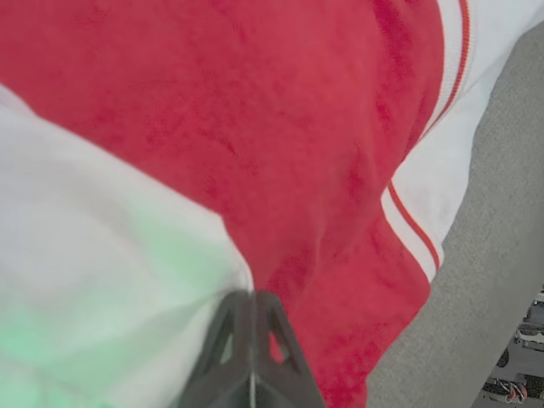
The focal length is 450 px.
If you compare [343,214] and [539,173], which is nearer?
[343,214]

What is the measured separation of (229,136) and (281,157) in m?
0.016

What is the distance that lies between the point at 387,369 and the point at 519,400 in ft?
1.408

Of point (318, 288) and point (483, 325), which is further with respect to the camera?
point (483, 325)

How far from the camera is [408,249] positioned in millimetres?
179

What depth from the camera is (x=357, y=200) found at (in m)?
0.149

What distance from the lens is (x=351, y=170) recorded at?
0.471ft

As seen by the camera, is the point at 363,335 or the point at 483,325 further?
the point at 483,325

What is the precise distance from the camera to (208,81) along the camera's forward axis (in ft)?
0.415

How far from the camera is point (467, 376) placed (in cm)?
22.2

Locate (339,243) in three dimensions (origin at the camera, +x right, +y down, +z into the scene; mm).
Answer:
(23, 14, 153)

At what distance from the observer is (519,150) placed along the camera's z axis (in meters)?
0.230

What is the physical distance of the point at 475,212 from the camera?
0.705ft

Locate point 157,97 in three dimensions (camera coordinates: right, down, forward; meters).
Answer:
(-0.031, -0.029, 0.122)

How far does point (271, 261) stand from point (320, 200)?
0.080ft

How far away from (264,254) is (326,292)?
0.124 ft

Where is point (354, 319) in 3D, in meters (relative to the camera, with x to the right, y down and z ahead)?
(0.031, 0.043, 0.165)

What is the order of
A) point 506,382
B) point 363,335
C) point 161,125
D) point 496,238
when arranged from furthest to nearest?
point 506,382
point 496,238
point 363,335
point 161,125

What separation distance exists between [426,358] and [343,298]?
0.242ft

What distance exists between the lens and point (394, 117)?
0.150 meters

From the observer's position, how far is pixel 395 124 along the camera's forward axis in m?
0.150

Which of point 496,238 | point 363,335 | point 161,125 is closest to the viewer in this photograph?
point 161,125

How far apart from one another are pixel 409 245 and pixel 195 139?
100mm
